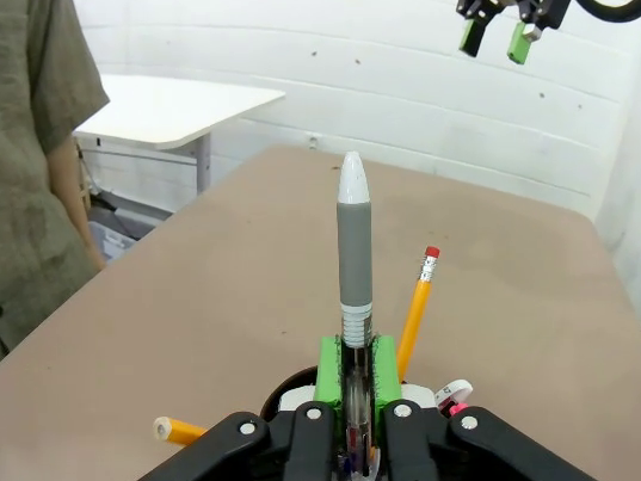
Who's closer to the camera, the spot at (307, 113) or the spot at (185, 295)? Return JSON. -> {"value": "spot at (185, 295)"}
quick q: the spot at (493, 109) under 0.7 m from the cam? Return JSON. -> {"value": false}
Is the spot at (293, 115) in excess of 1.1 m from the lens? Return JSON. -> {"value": true}
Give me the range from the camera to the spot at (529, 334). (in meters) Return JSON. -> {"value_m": 0.381}
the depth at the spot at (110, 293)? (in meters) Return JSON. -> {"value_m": 0.379}
